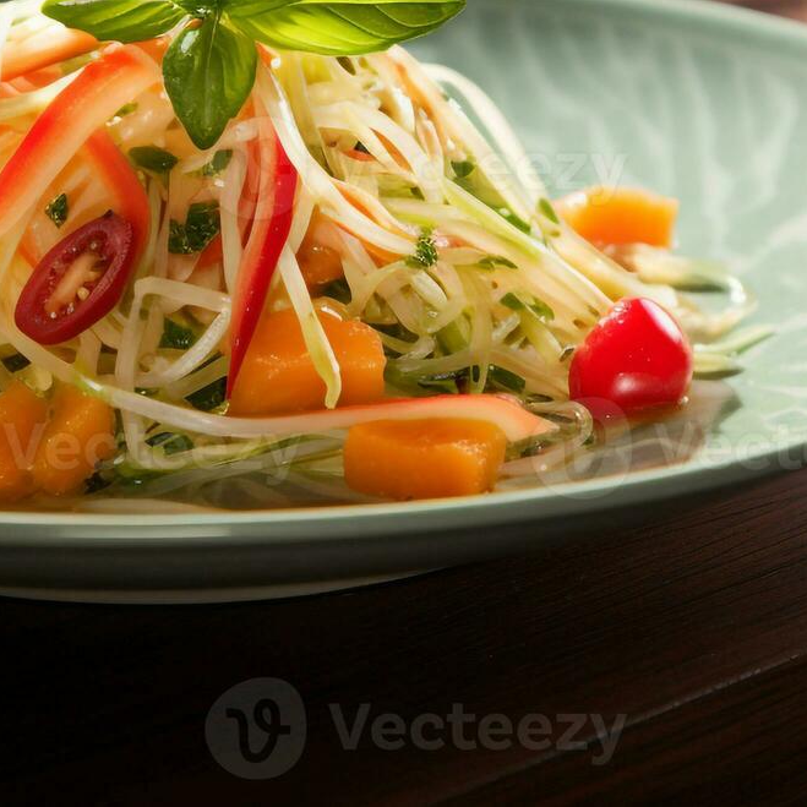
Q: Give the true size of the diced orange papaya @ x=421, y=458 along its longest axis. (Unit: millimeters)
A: My estimate is 21mm.
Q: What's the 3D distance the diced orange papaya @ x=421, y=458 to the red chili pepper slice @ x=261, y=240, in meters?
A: It's about 0.045m.
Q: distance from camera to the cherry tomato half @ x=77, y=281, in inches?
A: Estimated at 17.9in.
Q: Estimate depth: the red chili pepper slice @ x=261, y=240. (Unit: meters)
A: About 0.449m.
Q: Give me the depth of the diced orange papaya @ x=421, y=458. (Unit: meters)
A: 0.420m or so.
